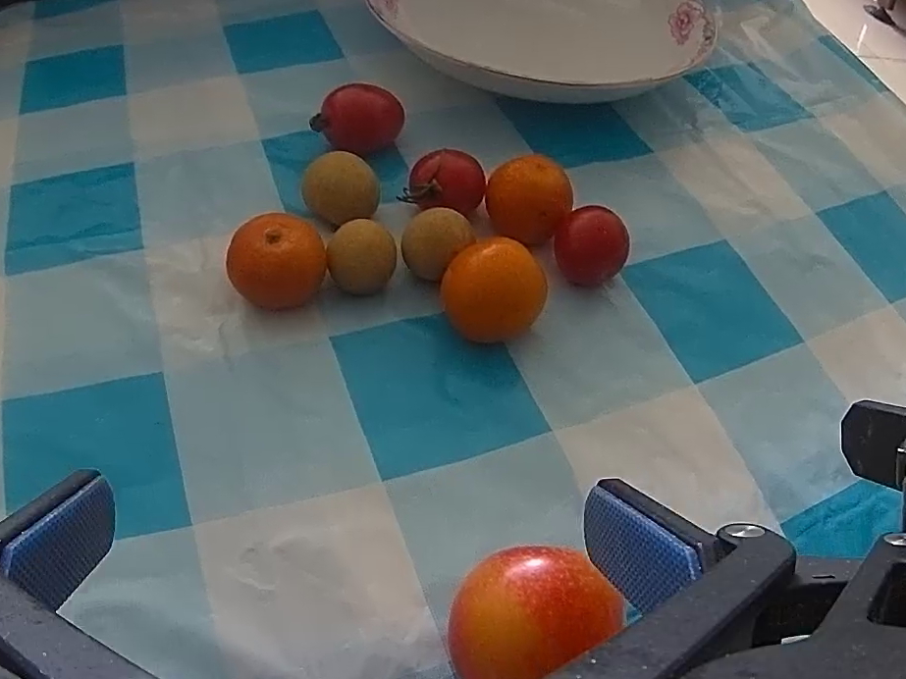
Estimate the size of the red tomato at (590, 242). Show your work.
True span: about 2.7 cm
Edges: (574, 210), (608, 278)
Span in pixels = sqrt((608 - 574)^2 + (278 - 210)^2) = 76 px
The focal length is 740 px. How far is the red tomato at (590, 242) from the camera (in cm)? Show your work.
Depth = focal length * true span / span in pixels = 740 * 2.7 / 76 = 26.3 cm
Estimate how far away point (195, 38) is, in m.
0.376
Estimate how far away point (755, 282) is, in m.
0.259
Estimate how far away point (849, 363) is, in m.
0.230
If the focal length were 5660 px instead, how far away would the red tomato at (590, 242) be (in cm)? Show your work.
Depth = focal length * true span / span in pixels = 5660 * 2.7 / 76 = 201.1 cm
